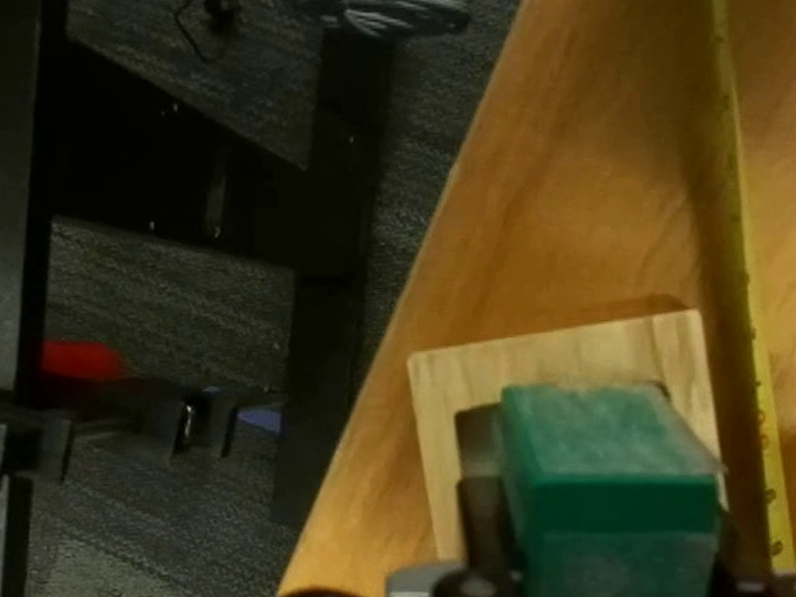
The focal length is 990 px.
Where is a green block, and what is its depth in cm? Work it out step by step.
Location: (612, 468)
Endpoints: (519, 543), (715, 541)
Span in the image = sqrt((715 - 519)^2 + (543 - 541)^2) = 196 px
Physical span ≈ 2.8 cm
Depth = focal length * physical span / span in the image = 990 * 2.8 / 196 = 14.1 cm
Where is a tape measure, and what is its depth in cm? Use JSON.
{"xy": [737, 289], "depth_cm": 18.7}
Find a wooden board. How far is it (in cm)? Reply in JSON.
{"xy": [636, 350], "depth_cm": 17.8}
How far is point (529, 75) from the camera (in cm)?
18.9
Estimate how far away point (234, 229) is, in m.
0.680
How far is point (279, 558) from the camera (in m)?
1.146
